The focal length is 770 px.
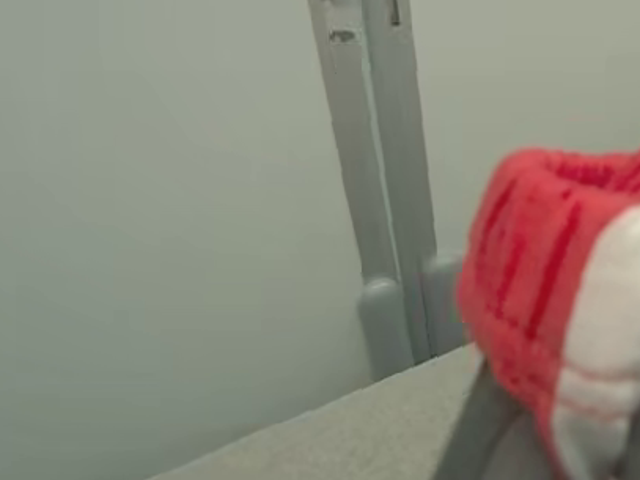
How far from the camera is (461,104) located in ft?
2.165

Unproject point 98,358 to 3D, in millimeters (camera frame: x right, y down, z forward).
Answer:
(-163, 90, 668)

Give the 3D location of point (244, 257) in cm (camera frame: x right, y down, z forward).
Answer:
(-5.7, 1.3, 66.8)

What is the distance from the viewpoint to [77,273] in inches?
24.88

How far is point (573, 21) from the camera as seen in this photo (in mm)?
649

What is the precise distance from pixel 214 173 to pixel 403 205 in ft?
0.532

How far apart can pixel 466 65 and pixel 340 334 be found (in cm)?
27.1

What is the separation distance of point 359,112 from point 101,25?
0.192 meters

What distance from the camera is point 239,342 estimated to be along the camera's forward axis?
2.306 feet

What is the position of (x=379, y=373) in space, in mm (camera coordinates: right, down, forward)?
(58, 130, 768)

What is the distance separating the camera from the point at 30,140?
58.0cm

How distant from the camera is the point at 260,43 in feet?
1.940

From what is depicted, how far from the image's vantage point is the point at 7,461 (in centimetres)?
68.6

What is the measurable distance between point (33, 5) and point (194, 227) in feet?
0.619

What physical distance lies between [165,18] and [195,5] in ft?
0.070

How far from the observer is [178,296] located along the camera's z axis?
26.20 inches

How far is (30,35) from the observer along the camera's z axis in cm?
54.9
